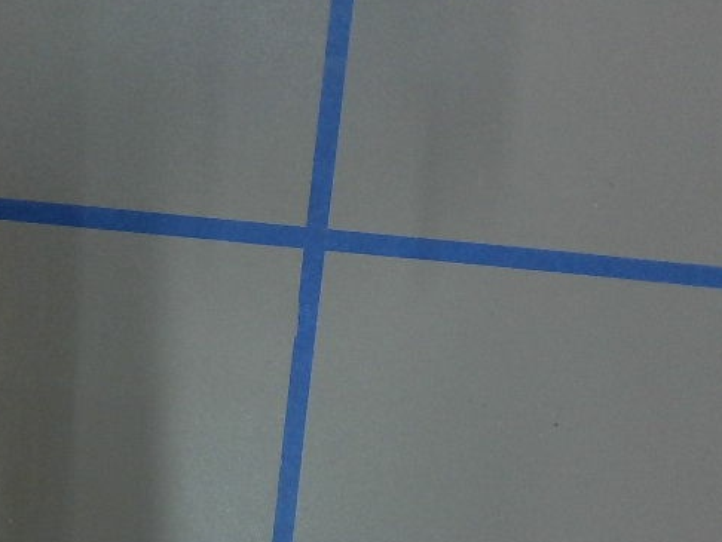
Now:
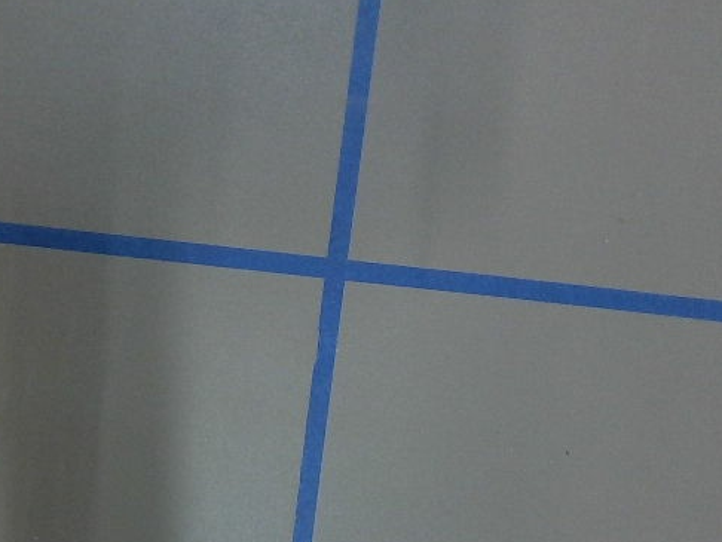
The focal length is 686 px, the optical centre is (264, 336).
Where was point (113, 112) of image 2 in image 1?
[81, 77]
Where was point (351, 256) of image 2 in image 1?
[331, 225]
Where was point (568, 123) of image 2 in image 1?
[554, 84]
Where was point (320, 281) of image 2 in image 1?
[299, 251]
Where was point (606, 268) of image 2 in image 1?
[595, 234]
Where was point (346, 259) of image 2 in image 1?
[326, 228]
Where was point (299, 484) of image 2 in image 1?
[281, 462]
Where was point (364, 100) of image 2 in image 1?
[342, 62]
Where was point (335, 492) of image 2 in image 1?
[318, 469]
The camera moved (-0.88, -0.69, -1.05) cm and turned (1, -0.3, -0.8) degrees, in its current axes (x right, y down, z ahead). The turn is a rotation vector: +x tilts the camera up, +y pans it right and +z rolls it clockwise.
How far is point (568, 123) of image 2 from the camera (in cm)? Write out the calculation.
Same point in image 1: (554, 84)
Lens distortion: small
Corrected for the turn = (554, 84) rotated by (-1, 0.3, 0.8) degrees = (560, 101)
Parallax in y = 101 − 123 = -22 px
Pixels from centre = 101 − 336 = -235 px
Depth = (focal length × move down − pixels from centre × move ahead) / parallax = (686 × (-0.69) − (-235) × (-1.05)) / (-22) = (-473.34 − 246.75) / (-22) = -720.09 / (-22) = 32.7 cm
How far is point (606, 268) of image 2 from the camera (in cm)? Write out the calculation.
Same point in image 1: (595, 234)
Lens distortion: small
Corrected for the turn = (595, 234) rotated by (-1, 0.3, 0.8) degrees = (600, 251)
Parallax in y = 251 − 268 = -17 px
Pixels from centre = 251 − 336 = -85 px
Depth = (focal length × move down − pixels from centre × move ahead) / parallax = (686 × (-0.69) − (-85) × (-1.05)) / (-17) = (-473.34 − 89.25) / (-17) = -562.59 / (-17) = 33.1 cm
